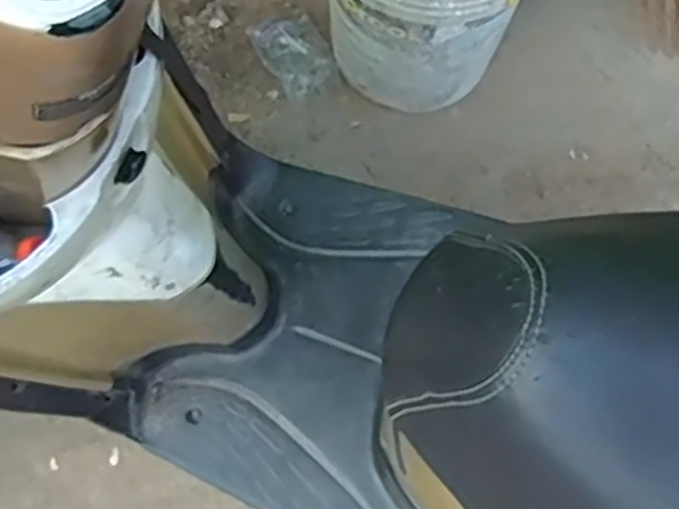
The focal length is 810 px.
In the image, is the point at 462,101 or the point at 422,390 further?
the point at 462,101

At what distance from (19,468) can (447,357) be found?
863mm

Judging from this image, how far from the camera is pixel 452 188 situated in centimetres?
127.9

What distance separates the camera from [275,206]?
101.2cm

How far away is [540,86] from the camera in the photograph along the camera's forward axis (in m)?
1.297

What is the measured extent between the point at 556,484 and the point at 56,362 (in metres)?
0.527

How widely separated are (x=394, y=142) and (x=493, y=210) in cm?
19.2

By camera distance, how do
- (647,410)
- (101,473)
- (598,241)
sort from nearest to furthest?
(647,410) → (598,241) → (101,473)

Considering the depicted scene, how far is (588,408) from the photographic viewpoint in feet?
1.601

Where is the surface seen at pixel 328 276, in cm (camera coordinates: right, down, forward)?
(-1.4, 2.7, 97.7)

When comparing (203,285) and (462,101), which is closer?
(203,285)

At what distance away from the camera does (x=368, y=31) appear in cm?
109.4

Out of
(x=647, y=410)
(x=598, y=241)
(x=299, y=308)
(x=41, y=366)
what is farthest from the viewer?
(x=299, y=308)

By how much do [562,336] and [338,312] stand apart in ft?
1.625

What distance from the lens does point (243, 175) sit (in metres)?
1.020

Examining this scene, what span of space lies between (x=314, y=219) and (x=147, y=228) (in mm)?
349

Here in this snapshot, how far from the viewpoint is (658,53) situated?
1314 millimetres

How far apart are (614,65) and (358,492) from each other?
2.707 ft

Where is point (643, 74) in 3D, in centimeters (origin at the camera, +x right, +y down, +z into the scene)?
(49.2, -29.1, 130.6)

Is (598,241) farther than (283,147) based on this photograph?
No

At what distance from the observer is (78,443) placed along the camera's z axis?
1174 millimetres

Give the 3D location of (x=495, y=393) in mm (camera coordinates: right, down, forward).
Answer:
(96, 85, 498)

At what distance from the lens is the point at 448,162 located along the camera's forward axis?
1279 mm
